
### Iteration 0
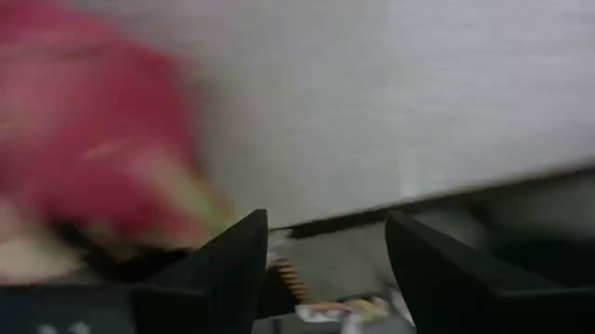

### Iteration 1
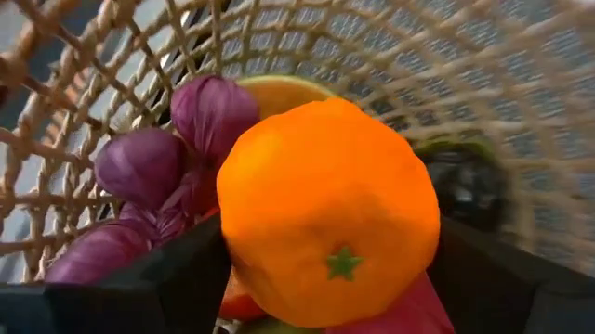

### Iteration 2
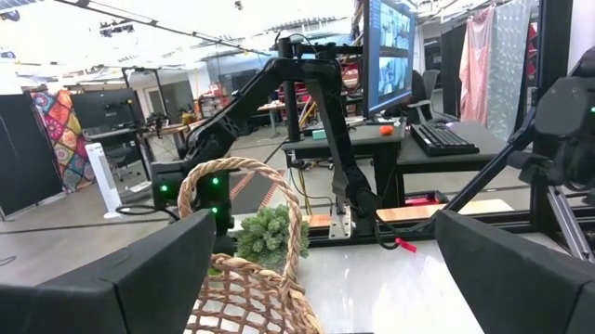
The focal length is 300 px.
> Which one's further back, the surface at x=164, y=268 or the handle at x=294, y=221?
the handle at x=294, y=221
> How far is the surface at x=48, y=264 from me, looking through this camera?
254.0 centimetres
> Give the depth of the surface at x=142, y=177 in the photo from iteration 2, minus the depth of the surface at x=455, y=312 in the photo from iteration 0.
421.6 centimetres
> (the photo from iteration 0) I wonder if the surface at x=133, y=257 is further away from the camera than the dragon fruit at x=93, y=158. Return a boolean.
true
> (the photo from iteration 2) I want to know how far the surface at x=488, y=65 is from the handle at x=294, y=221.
408.7 centimetres
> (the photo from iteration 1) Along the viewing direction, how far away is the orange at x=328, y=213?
7.7 centimetres
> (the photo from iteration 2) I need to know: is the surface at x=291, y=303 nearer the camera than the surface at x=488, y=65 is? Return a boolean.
true
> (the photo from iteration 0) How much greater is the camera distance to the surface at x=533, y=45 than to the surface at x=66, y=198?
5.2 centimetres
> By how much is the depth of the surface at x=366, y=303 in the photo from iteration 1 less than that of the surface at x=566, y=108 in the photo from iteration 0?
13.0 centimetres
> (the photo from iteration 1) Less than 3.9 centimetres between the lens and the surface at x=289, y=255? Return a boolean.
false
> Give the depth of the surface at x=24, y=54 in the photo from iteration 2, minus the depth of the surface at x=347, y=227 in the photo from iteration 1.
409.1 centimetres
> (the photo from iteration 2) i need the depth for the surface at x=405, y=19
119.6 centimetres
